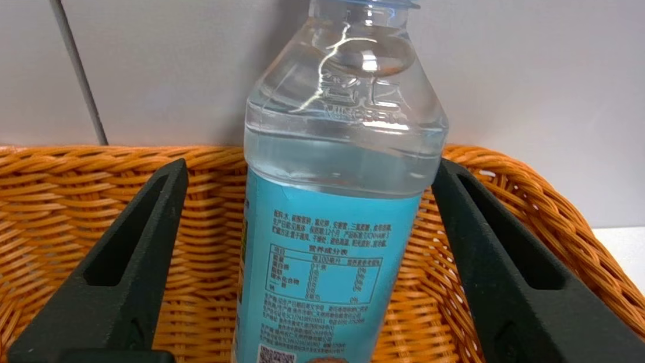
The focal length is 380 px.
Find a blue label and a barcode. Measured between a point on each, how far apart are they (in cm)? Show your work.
Blue label: pixel (322, 240), depth ≈ 10.9 cm
Barcode: pixel (275, 362), depth ≈ 13.3 cm
Difference in the image plane ≈ 4.9 cm
Depth difference = 13.3 - 10.9 = 2.4 cm
Total distance = √(difference in the image plane² + depth difference²) = √(4.9² + 2.4²) = 5.5 cm
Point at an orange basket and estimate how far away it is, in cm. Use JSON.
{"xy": [9, 209], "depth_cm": 16.8}
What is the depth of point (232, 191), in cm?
17.5
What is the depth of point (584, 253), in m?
0.15
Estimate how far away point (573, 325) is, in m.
0.07
